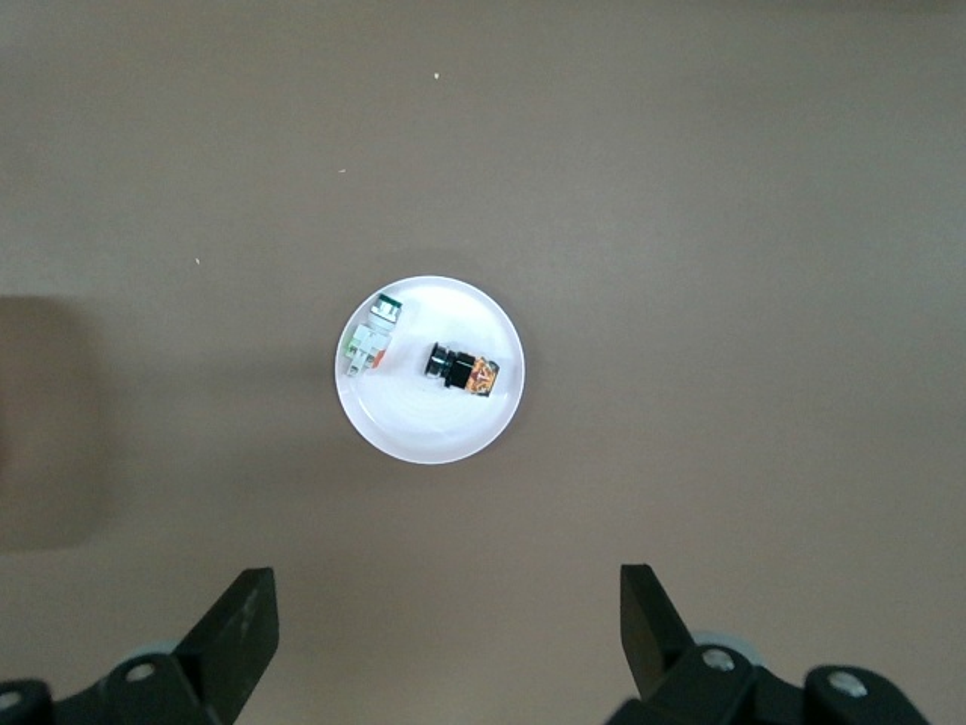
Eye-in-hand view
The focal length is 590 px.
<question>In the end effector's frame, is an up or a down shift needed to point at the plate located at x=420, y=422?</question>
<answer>down</answer>
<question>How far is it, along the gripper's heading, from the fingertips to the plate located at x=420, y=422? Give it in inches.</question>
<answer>16.8</answer>
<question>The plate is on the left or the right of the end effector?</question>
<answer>left</answer>
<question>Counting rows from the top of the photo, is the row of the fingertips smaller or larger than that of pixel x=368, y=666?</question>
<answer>smaller</answer>
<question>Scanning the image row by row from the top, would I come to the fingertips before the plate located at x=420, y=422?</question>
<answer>no</answer>
